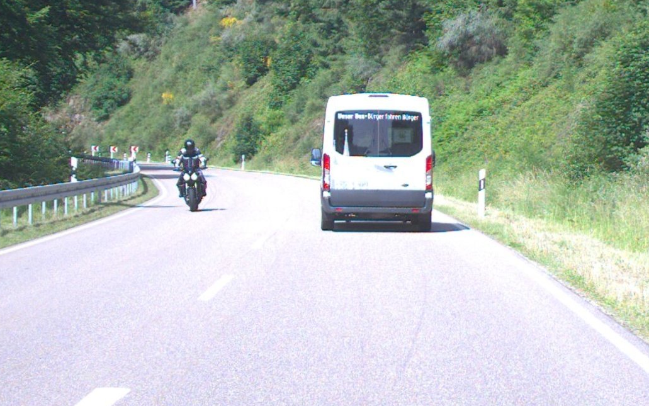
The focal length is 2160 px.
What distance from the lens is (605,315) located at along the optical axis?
19405mm

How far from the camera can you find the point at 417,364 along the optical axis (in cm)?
1513

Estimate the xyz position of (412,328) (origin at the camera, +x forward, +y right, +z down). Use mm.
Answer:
(18026, 739, 1040)

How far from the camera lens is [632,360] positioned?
50.4 ft

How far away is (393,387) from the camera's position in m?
13.8

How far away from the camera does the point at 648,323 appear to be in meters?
18.7

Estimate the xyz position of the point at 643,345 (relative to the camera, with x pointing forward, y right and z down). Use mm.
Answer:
(16585, 2458, 1094)

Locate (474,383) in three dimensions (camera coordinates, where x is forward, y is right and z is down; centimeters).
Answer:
(1390, 97, 116)

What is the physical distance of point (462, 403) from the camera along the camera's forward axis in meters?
12.9

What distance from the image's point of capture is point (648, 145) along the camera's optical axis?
51289 millimetres

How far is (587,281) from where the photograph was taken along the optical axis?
24709mm

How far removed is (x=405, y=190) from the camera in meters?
37.5
